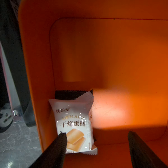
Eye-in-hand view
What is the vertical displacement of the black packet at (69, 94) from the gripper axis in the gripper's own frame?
14 millimetres up
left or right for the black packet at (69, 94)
Left
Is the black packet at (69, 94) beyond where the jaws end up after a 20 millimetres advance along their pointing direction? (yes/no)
Yes
